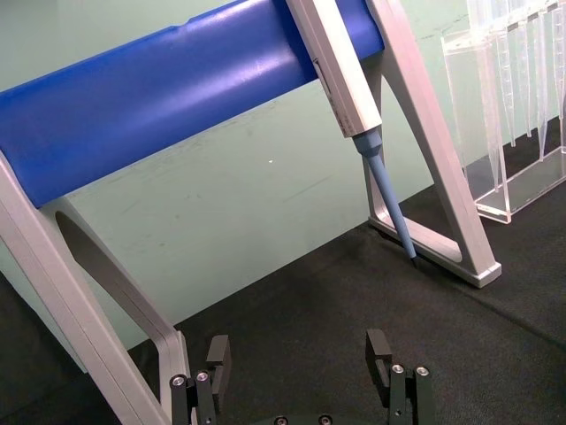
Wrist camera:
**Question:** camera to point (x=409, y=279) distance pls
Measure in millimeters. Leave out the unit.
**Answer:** 336

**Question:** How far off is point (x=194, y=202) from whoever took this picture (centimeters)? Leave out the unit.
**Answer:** 69.1

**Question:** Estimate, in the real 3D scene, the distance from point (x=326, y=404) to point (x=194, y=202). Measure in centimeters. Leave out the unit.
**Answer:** 50.8

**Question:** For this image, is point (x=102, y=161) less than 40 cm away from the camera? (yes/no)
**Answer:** yes

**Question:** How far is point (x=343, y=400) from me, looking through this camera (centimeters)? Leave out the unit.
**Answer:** 25.4

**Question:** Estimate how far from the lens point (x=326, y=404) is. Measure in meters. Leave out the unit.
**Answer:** 0.256

